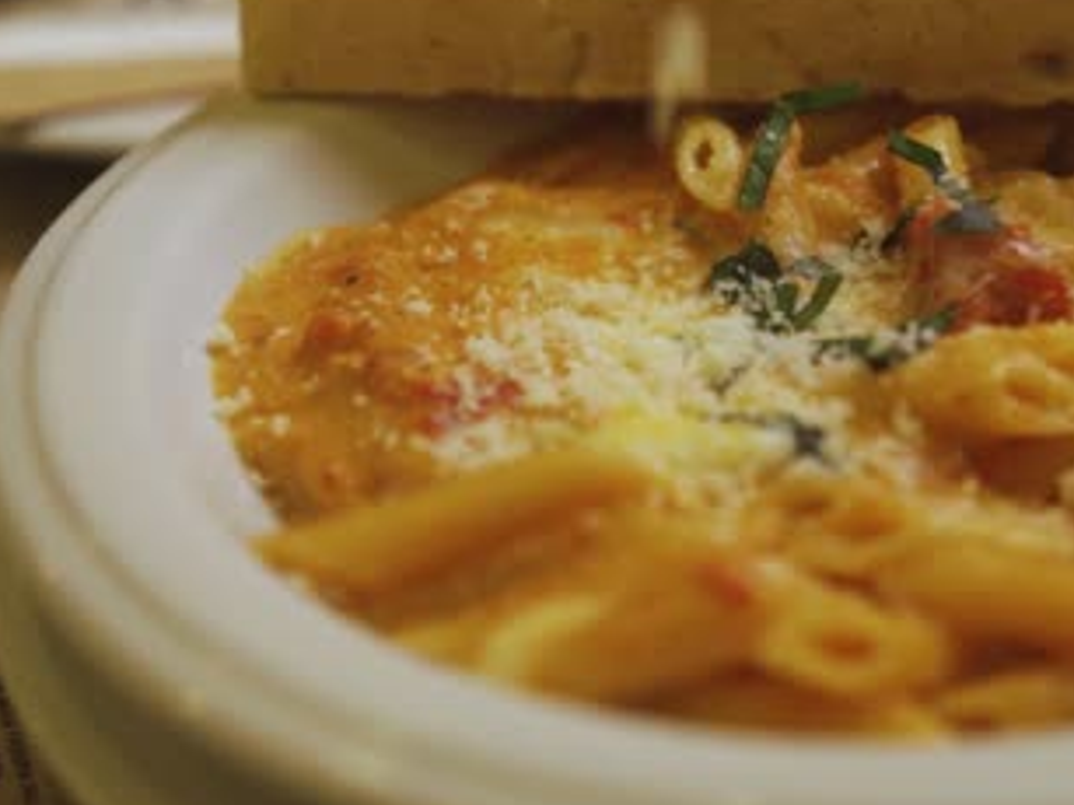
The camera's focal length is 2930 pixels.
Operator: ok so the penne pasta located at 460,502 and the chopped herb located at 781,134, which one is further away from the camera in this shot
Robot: Of the two, the penne pasta located at 460,502 and the chopped herb located at 781,134, the farther is the chopped herb.
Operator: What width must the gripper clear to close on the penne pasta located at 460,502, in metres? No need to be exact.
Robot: Side to side, the width of the penne pasta located at 460,502 is about 0.01 metres.
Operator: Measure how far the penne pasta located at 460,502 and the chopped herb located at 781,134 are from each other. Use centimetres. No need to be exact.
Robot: Going straight from the penne pasta located at 460,502 to the chopped herb located at 781,134 covers 10 centimetres.
